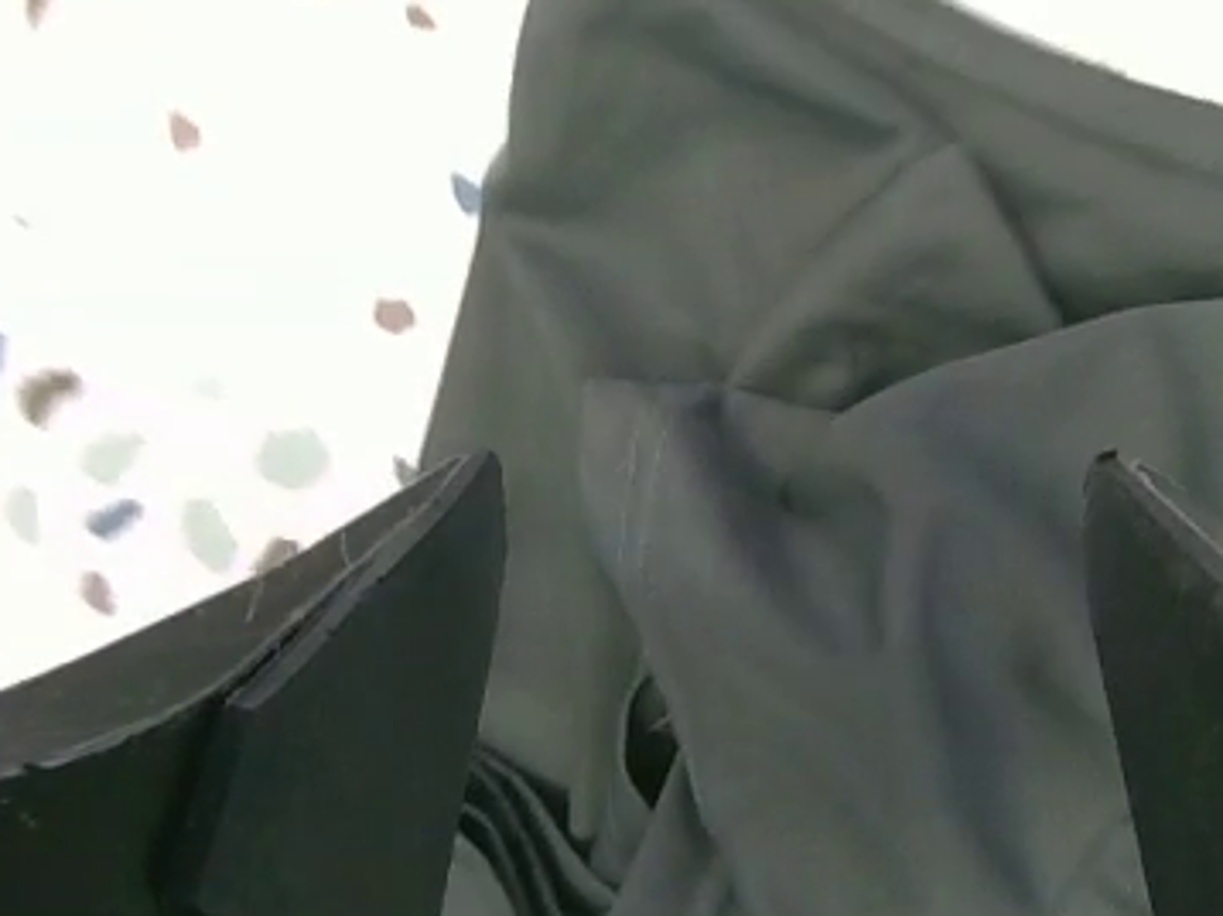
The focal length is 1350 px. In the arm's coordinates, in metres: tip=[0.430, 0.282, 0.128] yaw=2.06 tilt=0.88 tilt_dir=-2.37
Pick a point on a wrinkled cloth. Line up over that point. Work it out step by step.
Wrinkled cloth: at (1050, 415)
Spot straight below the gripper: (951, 413)
Gap right in the image ≈ 0.016 m
Gap up in the image ≈ 0.000 m
Image right, in the arm's axes = (cos(yaw), sin(yaw)) = (cos(2.06), sin(2.06)) = (-0.470, 0.883)
Image up, in the arm's axes = (-sin(yaw), cos(yaw)) = (-0.883, -0.470)
Move = gap right × image right + gap up × image up = 0.016 × (-0.470, 0.883) + 0.000 × (-0.883, -0.470) = (-0.008, 0.014) m
Target = tip + move = (0.430, 0.282) + (-0.008, 0.014) = (0.422, 0.296) m
Distance to move = √((-0.008)² + 0.014²) = 0.016 m
Lined up to begin with (within 0.02 m)? 0.016 < 0.02, so yes
